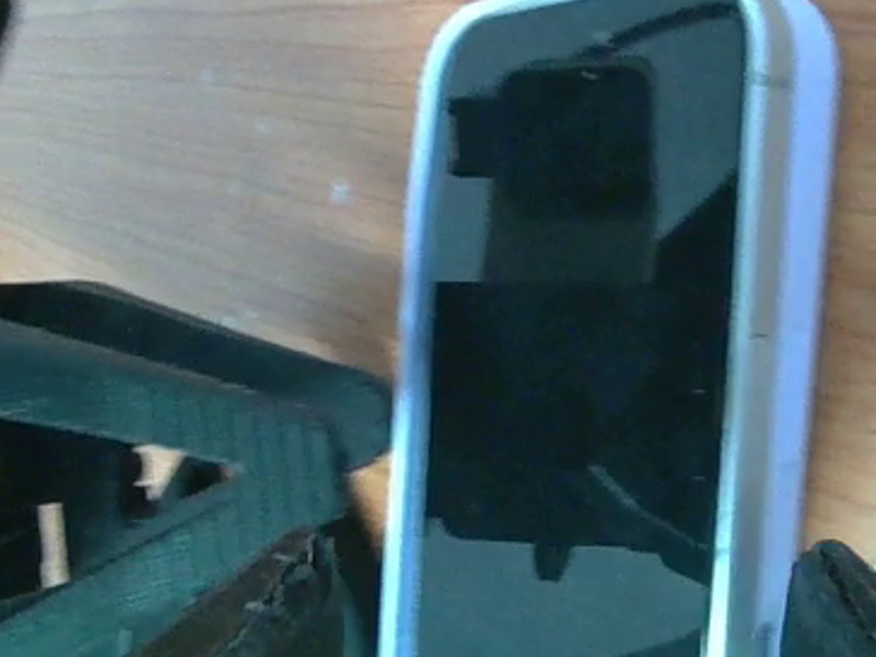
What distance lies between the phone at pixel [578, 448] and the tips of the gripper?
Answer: 4.4 centimeters
